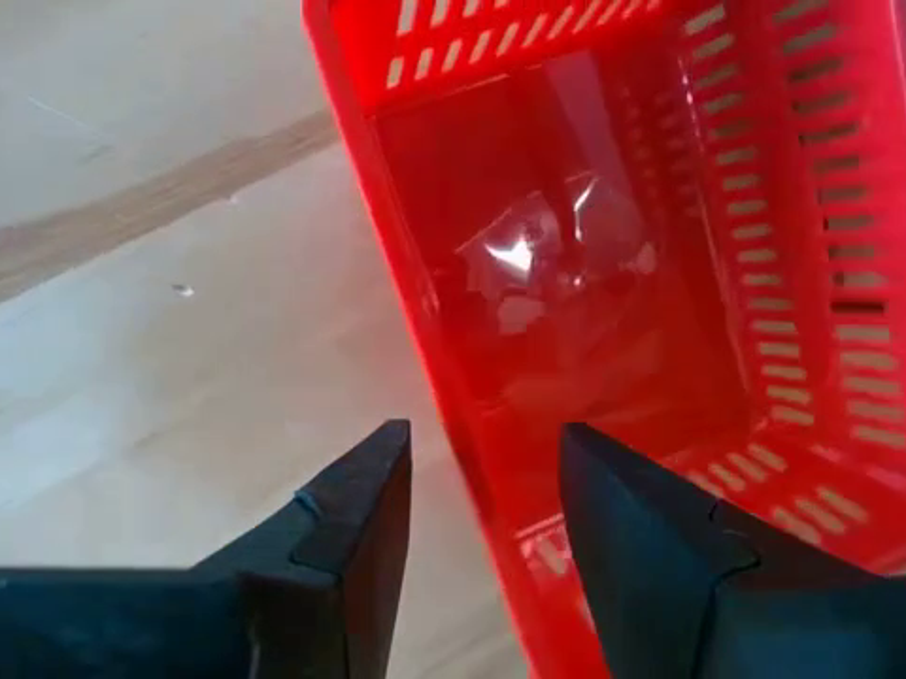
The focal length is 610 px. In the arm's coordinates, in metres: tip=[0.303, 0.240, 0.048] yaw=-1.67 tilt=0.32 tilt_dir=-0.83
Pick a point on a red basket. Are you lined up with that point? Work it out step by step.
Red basket: pixel (644, 161)
Where the gripper would land: (496, 450)
Gap right in the image ~ 0.060 m
Gap up in the image ~ 0.063 m
Image right, in the arm's axes = (cos(yaw), sin(yaw)) = (cos(-1.67), sin(-1.67)) = (-0.099, -0.995)
Image up, in the arm's axes = (-sin(yaw), cos(yaw)) = (0.995, -0.099)
Move = gap right * image right + gap up * image up = 0.060 * (-0.099, -0.995) + 0.063 * (0.995, -0.099) = (0.057, -0.066) m
New position = tip + move = (0.303, 0.240) + (0.057, -0.066) = (0.360, 0.174) m
Length of the move = sqrt(0.057**2 + (-0.066)**2) = 0.087 m
Lined up (within 0.02 m)? 0.087 >= 0.02, so no
